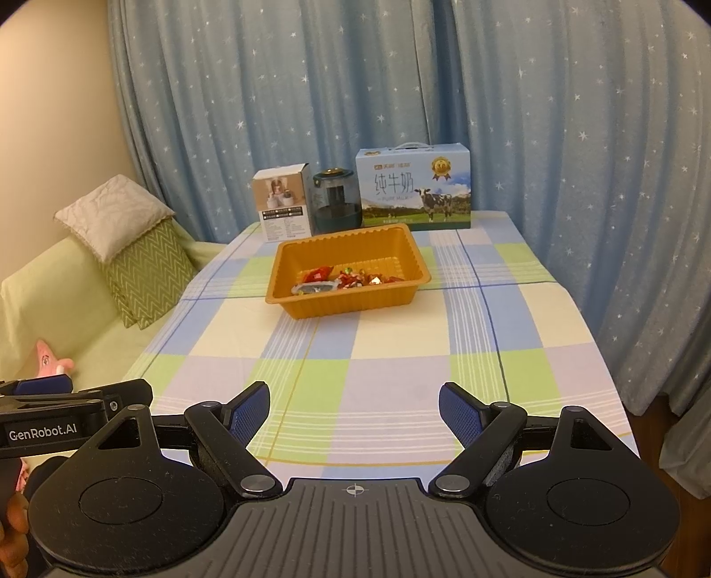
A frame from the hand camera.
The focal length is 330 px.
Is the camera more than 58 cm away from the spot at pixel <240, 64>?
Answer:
yes
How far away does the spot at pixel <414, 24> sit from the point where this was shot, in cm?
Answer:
63.6 cm
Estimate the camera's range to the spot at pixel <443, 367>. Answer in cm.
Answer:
44.9 cm
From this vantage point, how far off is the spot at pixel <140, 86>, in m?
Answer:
1.093 m
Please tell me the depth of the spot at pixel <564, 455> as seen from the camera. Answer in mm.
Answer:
59 mm
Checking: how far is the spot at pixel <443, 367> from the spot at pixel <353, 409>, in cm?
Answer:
13.9 cm
